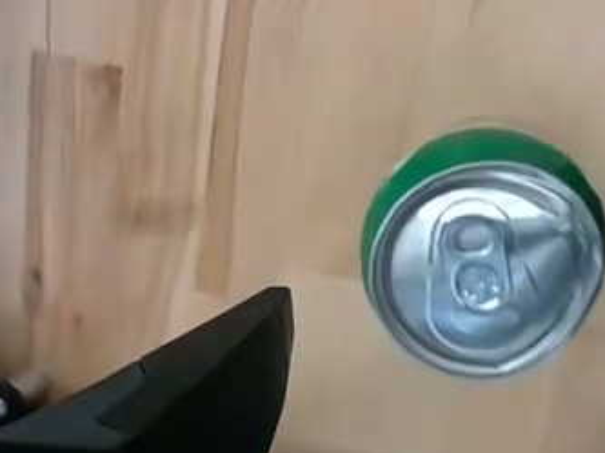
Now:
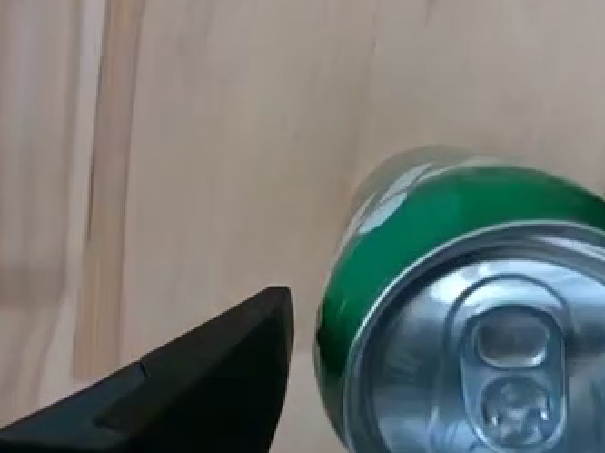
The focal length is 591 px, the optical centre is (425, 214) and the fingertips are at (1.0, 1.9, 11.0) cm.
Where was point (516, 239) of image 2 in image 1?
[477, 175]
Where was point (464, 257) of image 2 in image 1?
[443, 187]
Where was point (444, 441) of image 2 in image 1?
[436, 308]
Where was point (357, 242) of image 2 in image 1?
[386, 183]
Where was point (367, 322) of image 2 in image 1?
[383, 231]
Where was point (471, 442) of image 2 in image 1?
[454, 308]
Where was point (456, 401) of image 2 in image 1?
[441, 281]
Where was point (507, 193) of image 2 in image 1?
[478, 145]
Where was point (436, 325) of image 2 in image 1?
[426, 231]
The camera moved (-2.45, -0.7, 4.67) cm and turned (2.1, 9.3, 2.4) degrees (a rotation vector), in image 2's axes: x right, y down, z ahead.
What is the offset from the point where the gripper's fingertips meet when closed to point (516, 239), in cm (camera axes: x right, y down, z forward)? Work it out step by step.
Same point in image 1: (477, 175)
Lens distortion: small
Without the rotation = (477, 175) rotated by (-2.1, -9.3, -2.4) degrees = (380, 197)
Parallax in x = 380 − 516 = -136 px
Pixels from centre = 380 − 425 = -45 px
Depth = (focal length × move right − pixels from centre × move ahead) / parallax = (591 × (-2.45) − (-45) × 4.67) / (-136) = (-1447.95 − (-210.15)) / (-136) = -1237.8 / (-136) = 9.1 cm
Right of the camera = (x − centre x) × depth / focal length = (516 − 425) × 9.1 / 591 = 1.4 cm
Down from the camera = (y − centre y) × depth / focal length = (239 − 214) × 9.1 / 591 = 0.4 cm
From the fingertips = (right, down, depth) − fingertips = (1.4, 0.4, 9.1) − (1.0, 1.9, 11.0) = (0.4, -1.5, -1.9) cm
Between the fingers? no
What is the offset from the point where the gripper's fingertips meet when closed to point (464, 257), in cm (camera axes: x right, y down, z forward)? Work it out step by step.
Same point in image 1: (443, 187)
Lens distortion: small
Without the rotation = (443, 187) rotated by (-2.1, -9.3, -2.4) degrees = (346, 210)
Parallax in x = 346 − 464 = -118 px
Pixels from centre = 346 − 425 = -79 px
Depth = (focal length × move right − pixels from centre × move ahead) / parallax = (591 × (-2.45) − (-79) × 4.67) / (-118) = (-1447.95 − (-368.93)) / (-118) = -1079.02 / (-118) = 9.1 cm
Right of the camera = (x − centre x) × depth / focal length = (464 − 425) × 9.1 / 591 = 0.6 cm
Down from the camera = (y − centre y) × depth / focal length = (257 − 214) × 9.1 / 591 = 0.7 cm
From the fingertips = (right, down, depth) − fingertips = (0.6, 0.7, 9.1) − (1.0, 1.9, 11.0) = (-0.4, -1.2, -1.9) cm
Between the fingers? maybe
